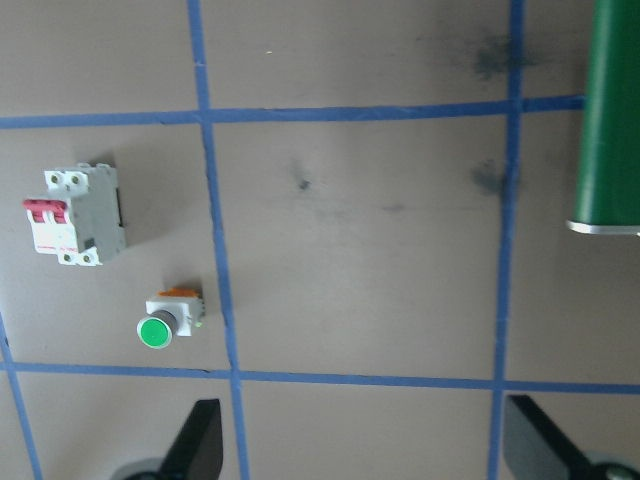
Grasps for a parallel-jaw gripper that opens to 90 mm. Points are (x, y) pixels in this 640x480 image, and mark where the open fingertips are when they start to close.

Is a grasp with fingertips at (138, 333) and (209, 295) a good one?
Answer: Yes

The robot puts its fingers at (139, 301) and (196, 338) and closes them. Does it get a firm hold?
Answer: Yes

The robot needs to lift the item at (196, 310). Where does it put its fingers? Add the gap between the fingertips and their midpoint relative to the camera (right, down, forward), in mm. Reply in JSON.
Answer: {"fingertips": [[140, 291], [196, 345]], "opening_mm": 66, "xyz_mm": [-135, 70, 397]}

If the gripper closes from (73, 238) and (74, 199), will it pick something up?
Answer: No

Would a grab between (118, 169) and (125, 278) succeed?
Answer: No

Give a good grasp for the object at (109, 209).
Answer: [[71, 163], [75, 271]]

